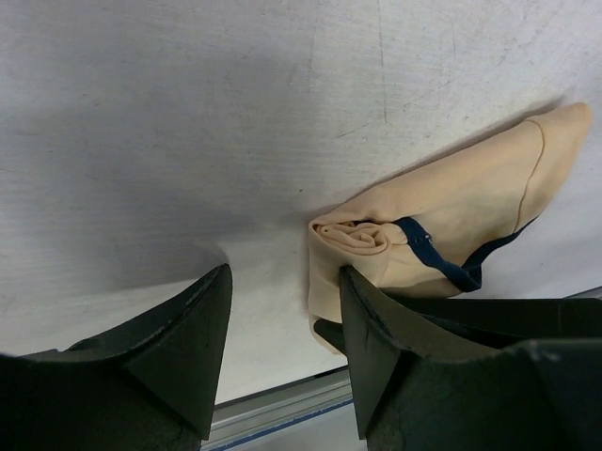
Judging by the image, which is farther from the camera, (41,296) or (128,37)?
(41,296)

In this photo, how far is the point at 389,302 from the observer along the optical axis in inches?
4.03

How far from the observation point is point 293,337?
0.738ft

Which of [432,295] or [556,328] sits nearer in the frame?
[556,328]

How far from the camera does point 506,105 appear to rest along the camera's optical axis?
0.153 metres

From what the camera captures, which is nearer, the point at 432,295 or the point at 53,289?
the point at 53,289

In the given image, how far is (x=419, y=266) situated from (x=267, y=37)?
0.120 m

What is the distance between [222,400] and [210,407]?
5.91 inches

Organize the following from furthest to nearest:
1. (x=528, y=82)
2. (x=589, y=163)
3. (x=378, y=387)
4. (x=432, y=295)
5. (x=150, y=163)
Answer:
(x=589, y=163), (x=432, y=295), (x=528, y=82), (x=150, y=163), (x=378, y=387)

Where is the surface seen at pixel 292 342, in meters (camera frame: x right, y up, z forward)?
(-0.004, -0.070, 0.229)

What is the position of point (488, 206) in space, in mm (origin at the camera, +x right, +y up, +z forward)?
(94, 12, 183)

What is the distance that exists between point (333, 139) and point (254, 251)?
5.6 centimetres

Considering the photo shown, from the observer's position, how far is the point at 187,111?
0.100m

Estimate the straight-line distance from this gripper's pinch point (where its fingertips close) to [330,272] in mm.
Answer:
19

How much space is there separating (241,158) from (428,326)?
73mm

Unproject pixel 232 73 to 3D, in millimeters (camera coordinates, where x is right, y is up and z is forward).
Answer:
(-18, 41, 97)

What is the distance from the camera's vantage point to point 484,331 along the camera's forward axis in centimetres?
16.7

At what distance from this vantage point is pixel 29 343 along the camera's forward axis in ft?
0.447

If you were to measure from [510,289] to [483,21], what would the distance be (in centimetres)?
29.6

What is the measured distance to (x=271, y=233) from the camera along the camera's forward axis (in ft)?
0.489

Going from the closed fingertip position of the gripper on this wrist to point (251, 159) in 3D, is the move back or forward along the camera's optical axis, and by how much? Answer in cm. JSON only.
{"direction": "back", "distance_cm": 3.0}

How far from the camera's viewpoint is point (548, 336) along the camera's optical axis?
0.521ft

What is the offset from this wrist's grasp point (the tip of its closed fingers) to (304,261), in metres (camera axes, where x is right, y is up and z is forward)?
(0.007, 0.002, 0.023)

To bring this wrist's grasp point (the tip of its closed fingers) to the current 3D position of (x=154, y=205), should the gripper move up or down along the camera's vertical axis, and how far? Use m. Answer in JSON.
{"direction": "up", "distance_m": 0.025}

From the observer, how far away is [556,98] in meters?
0.164

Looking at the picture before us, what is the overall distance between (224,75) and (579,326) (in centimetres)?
17.3

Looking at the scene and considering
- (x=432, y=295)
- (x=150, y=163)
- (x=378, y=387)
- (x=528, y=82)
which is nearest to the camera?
(x=378, y=387)
